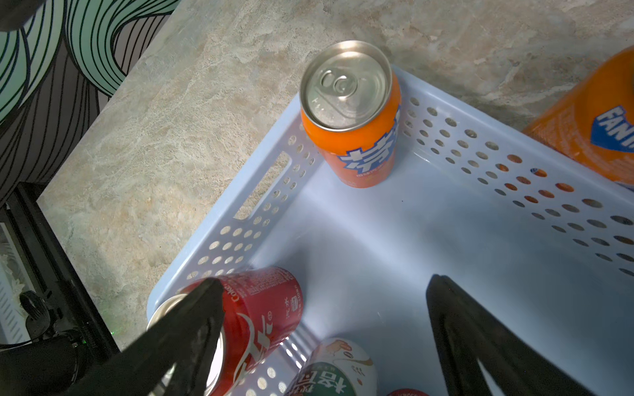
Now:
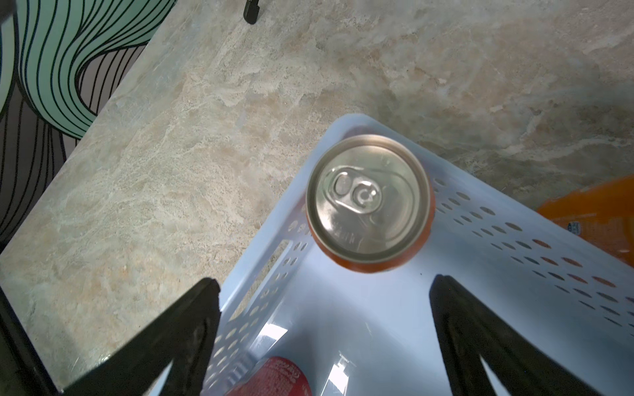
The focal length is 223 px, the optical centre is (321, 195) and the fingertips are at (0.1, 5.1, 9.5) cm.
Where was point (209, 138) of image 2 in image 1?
[225, 90]
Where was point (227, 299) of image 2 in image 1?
[228, 201]
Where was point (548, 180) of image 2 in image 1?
[520, 122]
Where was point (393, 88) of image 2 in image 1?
[389, 45]
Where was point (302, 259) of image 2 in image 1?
[300, 188]
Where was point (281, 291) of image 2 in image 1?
[281, 215]
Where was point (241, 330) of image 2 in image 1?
[246, 236]
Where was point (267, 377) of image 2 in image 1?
[265, 274]
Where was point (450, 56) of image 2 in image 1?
[442, 16]
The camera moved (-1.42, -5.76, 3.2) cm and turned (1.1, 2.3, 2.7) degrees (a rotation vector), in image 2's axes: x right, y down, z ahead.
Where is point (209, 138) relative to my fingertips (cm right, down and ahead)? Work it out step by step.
In image 1: (225, 90)
Lens distortion: small, but non-square pixels can throw off triangulation
Estimated depth ≈ 27.7 cm
Right of the camera ≈ -13.9 cm
Down from the camera ≈ -6.7 cm
From the fingertips = (right, down, depth) - fingertips = (-13.9, -6.7, 27.7) - (0.1, 5.1, 9.5) = (-14.0, -11.8, 18.2) cm
Between the fingers? no
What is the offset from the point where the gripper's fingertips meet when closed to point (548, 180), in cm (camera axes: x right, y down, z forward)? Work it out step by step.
In image 1: (520, 122)
Lens distortion: small, but non-square pixels can throw off triangulation
Estimated depth ≈ 18.5 cm
Right of the camera = (x - centre x) * depth / focal length = (548 - 321) * 18.5 / 223 = 18.8 cm
Down from the camera = (y - centre y) * depth / focal length = (180 - 195) * 18.5 / 223 = -1.2 cm
From the fingertips = (right, down, depth) - fingertips = (18.8, -1.2, 18.5) - (0.1, 5.1, 9.5) = (18.7, -6.3, 9.0) cm
Between the fingers? no
